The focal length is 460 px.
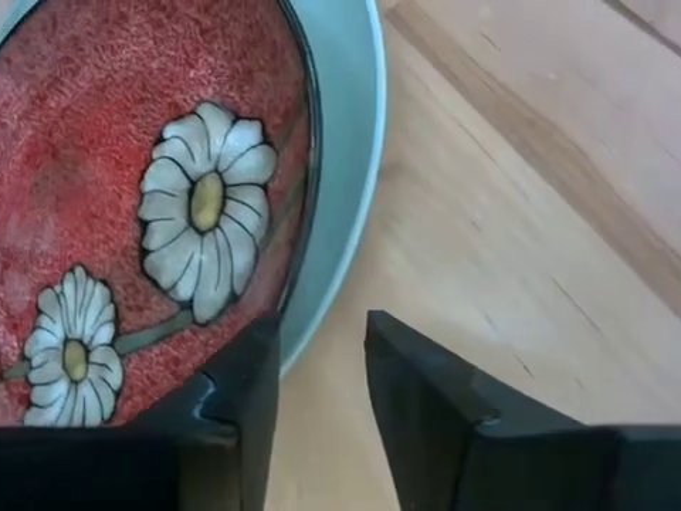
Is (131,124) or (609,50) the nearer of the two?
(609,50)

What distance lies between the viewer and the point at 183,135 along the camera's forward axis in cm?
16.1

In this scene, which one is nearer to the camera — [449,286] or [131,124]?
[449,286]

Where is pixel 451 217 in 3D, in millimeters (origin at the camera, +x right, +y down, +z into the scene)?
(32, -11, 140)

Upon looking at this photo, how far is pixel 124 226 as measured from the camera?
0.165m

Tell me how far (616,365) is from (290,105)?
0.358 feet

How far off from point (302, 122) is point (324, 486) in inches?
4.24

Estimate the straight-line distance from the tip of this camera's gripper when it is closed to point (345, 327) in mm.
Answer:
37

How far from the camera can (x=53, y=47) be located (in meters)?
0.194

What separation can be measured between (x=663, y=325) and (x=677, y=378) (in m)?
0.012

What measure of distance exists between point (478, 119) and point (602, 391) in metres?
0.080

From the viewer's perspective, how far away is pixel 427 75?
15.2 centimetres

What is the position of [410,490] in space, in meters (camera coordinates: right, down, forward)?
(0.012, 0.041, 0.083)

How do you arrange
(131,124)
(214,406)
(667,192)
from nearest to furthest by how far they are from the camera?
(214,406), (667,192), (131,124)

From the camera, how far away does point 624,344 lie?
0.386ft

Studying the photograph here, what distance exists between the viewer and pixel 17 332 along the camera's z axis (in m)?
0.179

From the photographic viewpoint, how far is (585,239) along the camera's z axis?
12.5 cm

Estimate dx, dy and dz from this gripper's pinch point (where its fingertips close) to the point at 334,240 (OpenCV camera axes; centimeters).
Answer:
(-0.2, -2.2, 2.2)

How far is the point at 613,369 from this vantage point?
0.385 ft

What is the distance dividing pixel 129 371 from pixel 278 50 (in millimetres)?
114

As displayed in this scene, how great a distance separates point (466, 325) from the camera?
133mm

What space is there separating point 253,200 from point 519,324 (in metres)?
0.083

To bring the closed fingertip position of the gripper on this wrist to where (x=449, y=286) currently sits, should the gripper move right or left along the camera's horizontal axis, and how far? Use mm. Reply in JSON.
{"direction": "right", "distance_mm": 31}

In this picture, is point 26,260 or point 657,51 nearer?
point 657,51

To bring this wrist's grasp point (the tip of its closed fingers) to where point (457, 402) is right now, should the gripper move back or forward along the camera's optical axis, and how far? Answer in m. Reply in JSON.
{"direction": "back", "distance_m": 0.043}

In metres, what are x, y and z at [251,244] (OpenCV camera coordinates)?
(-0.027, -0.003, 0.139)

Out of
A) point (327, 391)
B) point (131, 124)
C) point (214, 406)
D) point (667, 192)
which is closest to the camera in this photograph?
point (214, 406)
